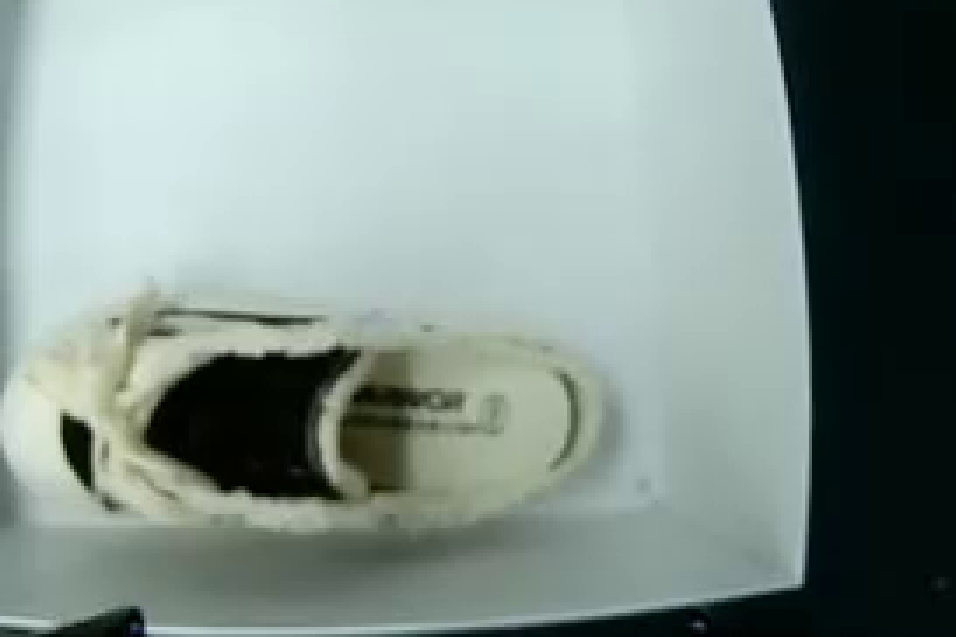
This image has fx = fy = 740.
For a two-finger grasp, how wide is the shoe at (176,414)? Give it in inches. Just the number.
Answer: 2.9
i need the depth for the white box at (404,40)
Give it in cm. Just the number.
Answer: 33.9
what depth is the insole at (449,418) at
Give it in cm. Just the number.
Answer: 31.2
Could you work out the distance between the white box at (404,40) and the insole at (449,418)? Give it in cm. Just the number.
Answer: 18.5
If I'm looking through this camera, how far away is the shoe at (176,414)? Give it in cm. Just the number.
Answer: 28.2
